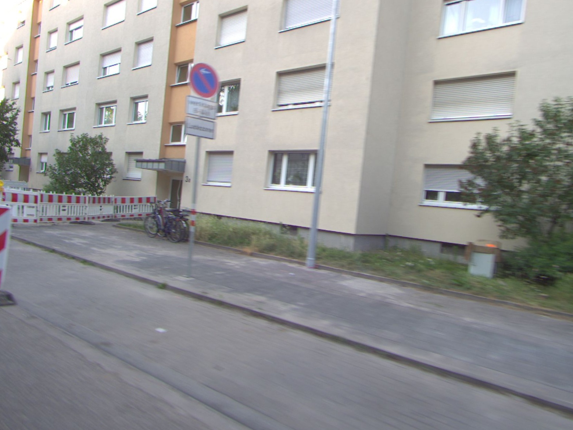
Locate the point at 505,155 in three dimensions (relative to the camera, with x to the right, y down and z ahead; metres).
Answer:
(4.96, -1.29, 8.06)

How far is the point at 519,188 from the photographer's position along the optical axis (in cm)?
890

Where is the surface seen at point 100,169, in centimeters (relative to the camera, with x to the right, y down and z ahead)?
(-902, -210, 1801)

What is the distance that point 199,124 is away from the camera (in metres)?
6.60

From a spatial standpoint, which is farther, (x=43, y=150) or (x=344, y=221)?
(x=43, y=150)

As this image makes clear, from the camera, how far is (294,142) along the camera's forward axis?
1268 centimetres

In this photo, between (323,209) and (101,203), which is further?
(101,203)

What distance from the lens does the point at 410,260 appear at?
31.8 ft

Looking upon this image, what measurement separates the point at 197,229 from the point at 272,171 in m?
3.65

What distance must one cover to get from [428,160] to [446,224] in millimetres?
2171

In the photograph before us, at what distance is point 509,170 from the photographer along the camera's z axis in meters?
7.99

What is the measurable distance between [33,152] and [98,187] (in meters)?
13.4

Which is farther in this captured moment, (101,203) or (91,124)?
(91,124)

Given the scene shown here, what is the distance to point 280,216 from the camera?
508 inches

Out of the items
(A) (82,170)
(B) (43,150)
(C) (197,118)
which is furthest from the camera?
(B) (43,150)

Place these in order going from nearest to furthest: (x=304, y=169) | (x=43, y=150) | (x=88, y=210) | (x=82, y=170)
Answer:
(x=304, y=169), (x=88, y=210), (x=82, y=170), (x=43, y=150)

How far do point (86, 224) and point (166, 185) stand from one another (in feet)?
16.0

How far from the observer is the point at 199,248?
10.7 metres

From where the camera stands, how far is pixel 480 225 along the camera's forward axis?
11.2 metres

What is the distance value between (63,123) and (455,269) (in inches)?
1023

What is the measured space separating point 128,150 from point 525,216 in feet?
58.7

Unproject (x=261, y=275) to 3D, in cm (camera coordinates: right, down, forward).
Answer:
(-51, 120, 740)

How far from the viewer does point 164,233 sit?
11.4m
